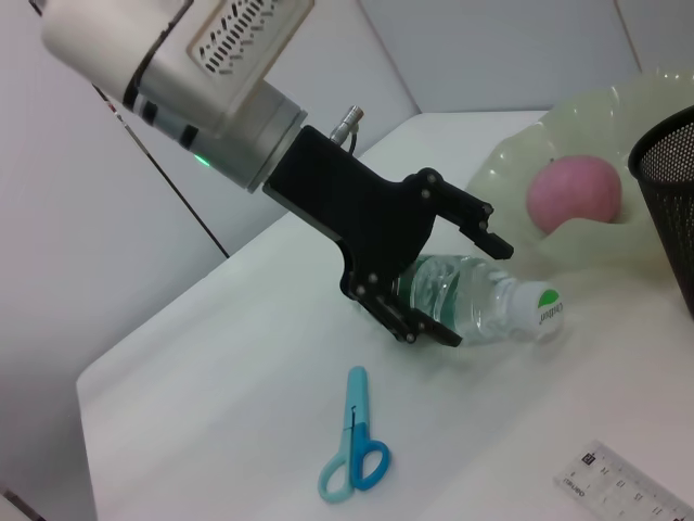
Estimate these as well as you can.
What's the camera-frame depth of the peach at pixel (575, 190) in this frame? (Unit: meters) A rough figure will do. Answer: About 0.47 m.
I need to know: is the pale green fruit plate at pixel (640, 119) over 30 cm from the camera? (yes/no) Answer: yes
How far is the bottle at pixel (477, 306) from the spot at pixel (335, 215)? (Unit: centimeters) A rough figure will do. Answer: I'd say 12 cm.
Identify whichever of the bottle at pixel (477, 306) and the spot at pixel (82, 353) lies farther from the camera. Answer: That's the spot at pixel (82, 353).
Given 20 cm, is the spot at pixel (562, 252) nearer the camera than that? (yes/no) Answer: no
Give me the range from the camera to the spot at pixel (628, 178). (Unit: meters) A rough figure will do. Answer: I'd estimate 0.52 m.
